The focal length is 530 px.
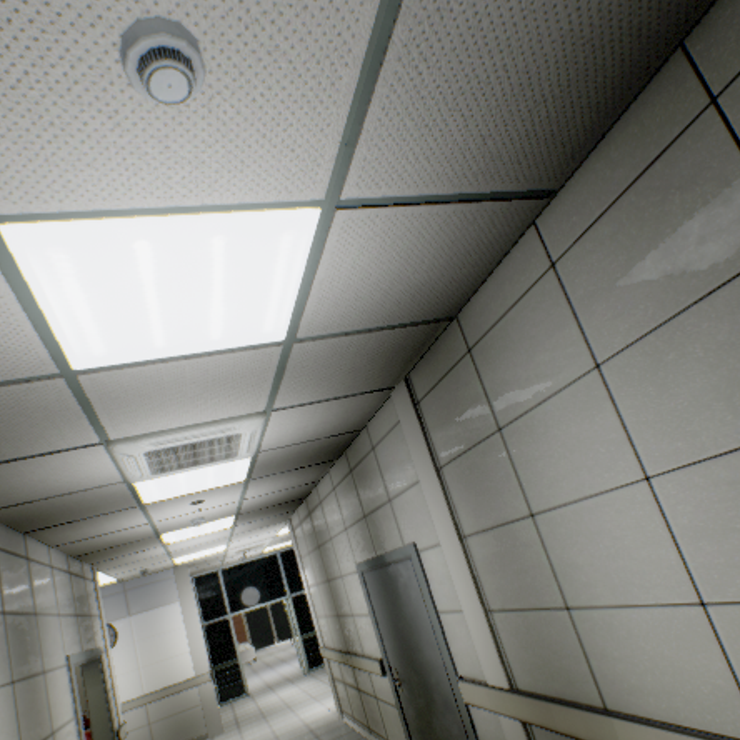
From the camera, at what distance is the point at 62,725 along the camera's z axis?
4.41 meters

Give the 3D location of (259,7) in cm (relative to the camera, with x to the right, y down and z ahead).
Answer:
(-24, -77, 124)

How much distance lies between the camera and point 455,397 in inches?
129

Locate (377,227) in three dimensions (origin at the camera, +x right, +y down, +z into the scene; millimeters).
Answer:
(32, -527, 2092)

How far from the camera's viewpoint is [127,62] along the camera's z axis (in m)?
1.21

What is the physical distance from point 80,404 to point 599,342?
8.09ft

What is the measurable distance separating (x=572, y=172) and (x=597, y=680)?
2307 millimetres

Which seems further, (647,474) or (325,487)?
(325,487)

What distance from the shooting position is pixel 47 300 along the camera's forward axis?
1898 mm

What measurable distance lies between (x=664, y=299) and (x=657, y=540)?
3.04 ft

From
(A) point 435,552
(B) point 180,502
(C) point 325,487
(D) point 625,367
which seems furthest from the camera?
(C) point 325,487

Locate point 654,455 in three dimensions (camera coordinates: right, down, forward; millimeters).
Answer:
(1082, 333, 1983)

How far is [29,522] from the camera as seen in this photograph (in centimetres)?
435

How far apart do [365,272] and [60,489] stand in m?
2.93

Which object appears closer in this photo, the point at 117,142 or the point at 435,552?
the point at 117,142

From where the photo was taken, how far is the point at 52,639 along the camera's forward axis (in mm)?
4752

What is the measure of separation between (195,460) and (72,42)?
3.17 m

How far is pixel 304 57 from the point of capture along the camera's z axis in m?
1.38

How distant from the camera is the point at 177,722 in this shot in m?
9.50

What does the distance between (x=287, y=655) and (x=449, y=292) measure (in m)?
19.4

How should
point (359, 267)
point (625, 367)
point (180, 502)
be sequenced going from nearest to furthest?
point (625, 367)
point (359, 267)
point (180, 502)

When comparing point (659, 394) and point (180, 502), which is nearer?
point (659, 394)

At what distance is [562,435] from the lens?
244 centimetres
